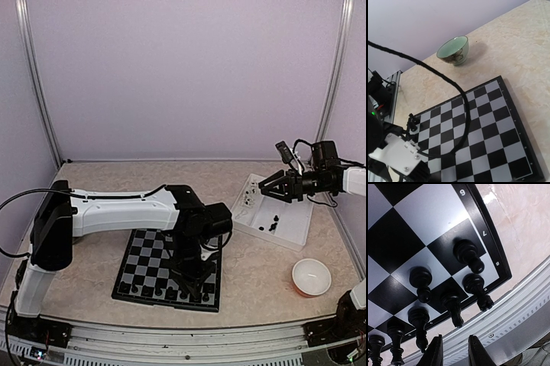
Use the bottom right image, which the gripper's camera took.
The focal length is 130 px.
Taking depth into account, what's the distance between the black knight seen at x=452, y=307 and the surface at x=436, y=358?
1: 2.2 centimetres 2: 4.2 centimetres
Answer: 2
Please tell me the depth of the black knight seen at x=452, y=307 as seen from the camera.
1: 66.4 centimetres 2: 10.1 centimetres 3: 18.9 centimetres 4: 35.4 centimetres
Answer: 2
Which is the more distant of the surface at x=421, y=346 and the metal rail seen at x=529, y=309?
1: the surface at x=421, y=346 2: the metal rail seen at x=529, y=309
Answer: 2
